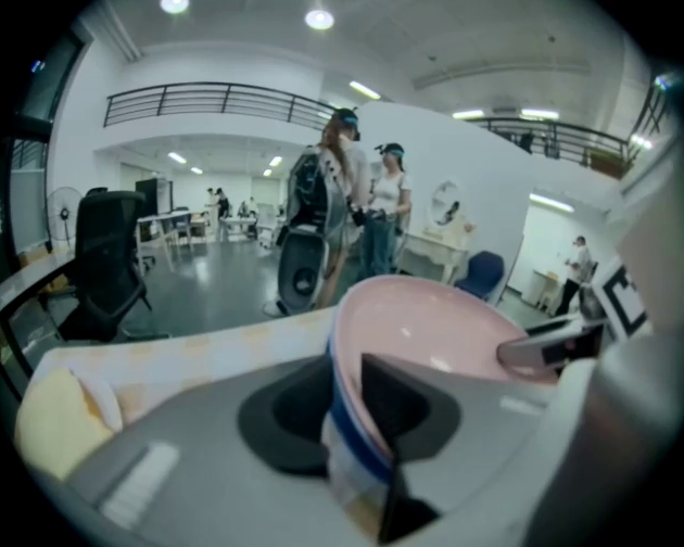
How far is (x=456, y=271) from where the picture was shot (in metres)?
1.873

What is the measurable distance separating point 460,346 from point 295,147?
4557 mm

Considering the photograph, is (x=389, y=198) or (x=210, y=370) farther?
(x=389, y=198)

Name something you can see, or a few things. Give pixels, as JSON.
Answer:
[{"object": "blue strip", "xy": [350, 423]}]

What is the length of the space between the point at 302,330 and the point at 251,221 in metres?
4.055

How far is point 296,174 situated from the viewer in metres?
0.769

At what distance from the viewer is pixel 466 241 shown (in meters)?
1.703

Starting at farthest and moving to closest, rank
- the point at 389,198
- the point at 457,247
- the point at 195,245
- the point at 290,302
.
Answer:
the point at 195,245, the point at 457,247, the point at 389,198, the point at 290,302

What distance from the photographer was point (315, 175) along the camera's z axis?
28.23 inches

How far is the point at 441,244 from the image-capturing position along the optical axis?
1.701m

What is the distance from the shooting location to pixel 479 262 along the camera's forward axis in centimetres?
157.2

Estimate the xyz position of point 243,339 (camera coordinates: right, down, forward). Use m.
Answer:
(-0.113, 0.075, 0.165)

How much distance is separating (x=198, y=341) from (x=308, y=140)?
4451mm

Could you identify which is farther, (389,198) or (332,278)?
(389,198)

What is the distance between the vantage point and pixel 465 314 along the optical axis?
182mm

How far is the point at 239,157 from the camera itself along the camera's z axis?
366.2 cm

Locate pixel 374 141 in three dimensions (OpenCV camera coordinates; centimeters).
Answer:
(65.6, -275.6, 284.3)

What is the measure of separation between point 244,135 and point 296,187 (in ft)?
11.426
